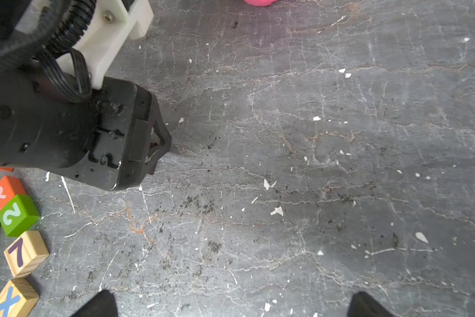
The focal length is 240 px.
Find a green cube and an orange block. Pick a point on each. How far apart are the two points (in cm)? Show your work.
Green cube: at (18, 214), depth ≈ 24.9 cm
Orange block: at (9, 187), depth ≈ 26.1 cm
Offset in the image plane ≈ 3.2 cm
Depth offset = 26.1 - 24.9 = 1.2 cm
Total distance = sqrt(offset in the image plane^2 + depth offset^2) = sqrt(3.2^2 + 1.2^2) = 3.4 cm
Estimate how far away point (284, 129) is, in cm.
23.4
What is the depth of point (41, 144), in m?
0.126
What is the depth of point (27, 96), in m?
0.115
